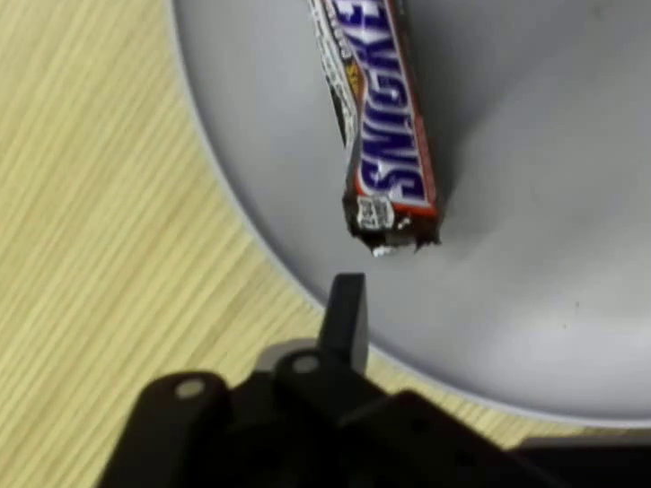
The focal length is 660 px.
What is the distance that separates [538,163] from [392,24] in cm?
6.6

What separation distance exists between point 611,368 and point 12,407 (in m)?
0.24

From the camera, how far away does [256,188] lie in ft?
0.71

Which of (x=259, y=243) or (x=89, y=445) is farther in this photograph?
(x=89, y=445)

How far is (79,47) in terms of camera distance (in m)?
0.23

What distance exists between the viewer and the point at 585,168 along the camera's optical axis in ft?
0.65

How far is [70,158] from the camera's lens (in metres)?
0.24

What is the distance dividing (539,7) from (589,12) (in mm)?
15

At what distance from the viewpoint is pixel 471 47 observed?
0.19m

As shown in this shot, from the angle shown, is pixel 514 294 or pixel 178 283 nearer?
pixel 514 294

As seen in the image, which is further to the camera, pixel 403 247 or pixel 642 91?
pixel 403 247

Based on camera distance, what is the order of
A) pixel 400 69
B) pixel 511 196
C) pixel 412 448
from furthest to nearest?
pixel 511 196, pixel 400 69, pixel 412 448

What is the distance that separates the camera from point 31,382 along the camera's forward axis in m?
0.29

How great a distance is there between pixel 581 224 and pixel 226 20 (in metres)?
0.13

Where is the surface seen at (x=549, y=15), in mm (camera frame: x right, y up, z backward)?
(66, 67, -183)

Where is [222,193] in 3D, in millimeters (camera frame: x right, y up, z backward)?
(-35, 18, -236)

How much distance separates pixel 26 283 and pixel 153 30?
0.11 metres

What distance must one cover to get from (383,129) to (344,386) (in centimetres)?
9.1

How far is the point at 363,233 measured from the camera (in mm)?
196

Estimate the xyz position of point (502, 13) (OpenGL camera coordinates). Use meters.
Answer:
(0.052, 0.068, -0.187)

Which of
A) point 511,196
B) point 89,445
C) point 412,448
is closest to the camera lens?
point 412,448

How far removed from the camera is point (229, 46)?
8.07 inches

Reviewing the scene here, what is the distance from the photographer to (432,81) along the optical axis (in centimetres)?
19.9
